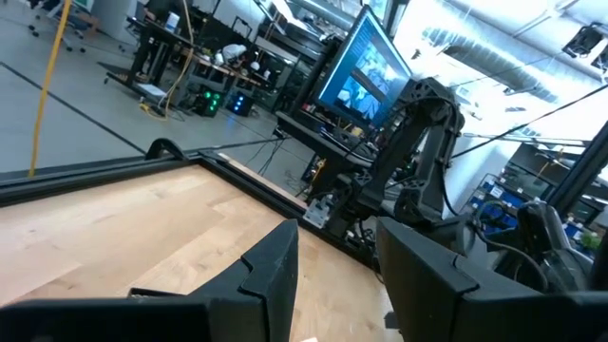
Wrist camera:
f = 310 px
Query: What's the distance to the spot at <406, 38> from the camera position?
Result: 429 cm
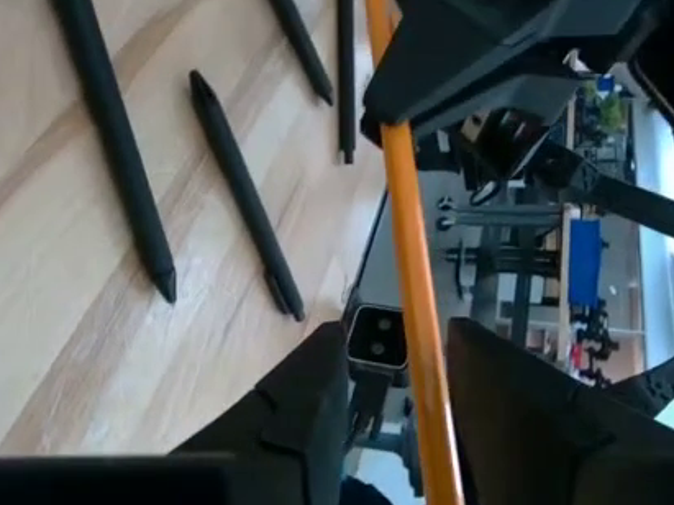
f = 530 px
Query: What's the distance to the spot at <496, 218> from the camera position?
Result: 385 cm
